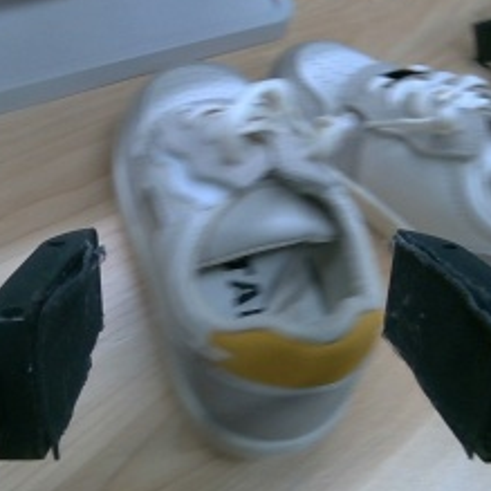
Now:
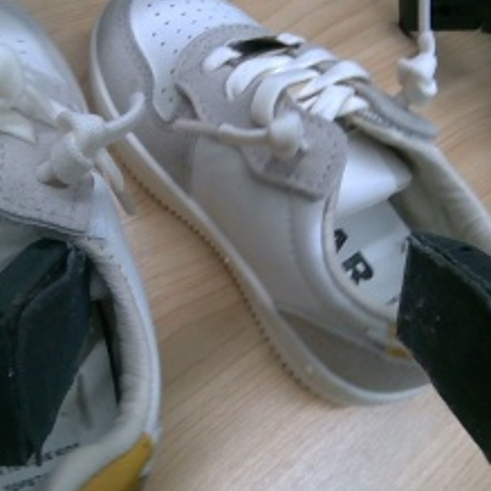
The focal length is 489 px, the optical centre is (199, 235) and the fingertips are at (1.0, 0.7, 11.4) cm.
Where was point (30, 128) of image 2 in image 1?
[290, 130]
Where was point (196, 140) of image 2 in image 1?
[363, 140]
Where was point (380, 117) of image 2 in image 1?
out of view
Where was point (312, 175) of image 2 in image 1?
[465, 144]
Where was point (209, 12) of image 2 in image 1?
[353, 58]
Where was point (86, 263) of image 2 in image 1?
[325, 210]
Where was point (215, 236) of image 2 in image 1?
[379, 209]
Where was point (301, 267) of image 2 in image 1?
[462, 210]
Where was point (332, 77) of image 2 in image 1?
[459, 86]
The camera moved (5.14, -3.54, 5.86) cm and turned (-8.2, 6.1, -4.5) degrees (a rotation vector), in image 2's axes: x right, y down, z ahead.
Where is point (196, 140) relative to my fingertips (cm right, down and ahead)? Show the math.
Same point in image 1: (363, 140)
Lens distortion: small
Corrected for the turn = (363, 140) rotated by (8.2, -6.1, 4.5) degrees = (321, 80)
Disparity in x = 321 - 196 = 125 px
Pixels from centre = 321 - 199 = 122 px
Depth = (focal length × move right - pixels from centre × move ahead) / disparity = (489 × 5.14 - 122 × 5.86) / 125 = (2513.46 - 714.92) / 125 = 1798.54 / 125 = 14.4 cm
Right of the camera = (x - centre x) × depth / focal length = (196 - 199) × 14.4 / 489 = -0.1 cm
Down from the camera = (y - centre y) × depth / focal length = (140 - 235) × 14.4 / 489 = -2.8 cm
Offset = (right, down, depth) - fingertips = (-0.1, -2.8, 14.4) - (1.0, 0.7, 11.4) = (-1.1, -3.5, 3.0) cm
Between the fingers? no
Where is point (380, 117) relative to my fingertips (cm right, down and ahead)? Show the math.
Same point in image 1: out of view, so can't triangulate
Depth by eye ≈ 12.5 cm
Right of the camera = (x - centre x) × depth / focal length = (380 - 199) × 12.5 / 489 = 4.6 cm
Down from the camera = (y - centre y) × depth / focal length = (117 - 235) × 12.5 / 489 = -3.0 cm
Offset = (right, down, depth) - fingertips = (4.6, -3.0, 12.5) - (1.0, 0.7, 11.4) = (3.6, -3.7, 1.1) cm
Between the fingers? no
